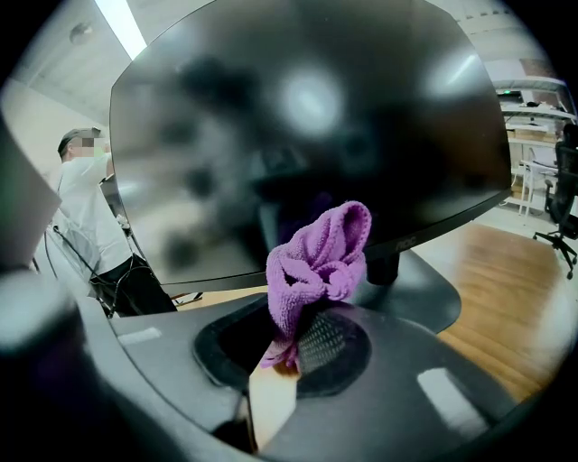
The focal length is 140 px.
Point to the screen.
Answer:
(307, 116)

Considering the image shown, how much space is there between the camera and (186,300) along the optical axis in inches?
50.54

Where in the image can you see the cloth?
(316,262)
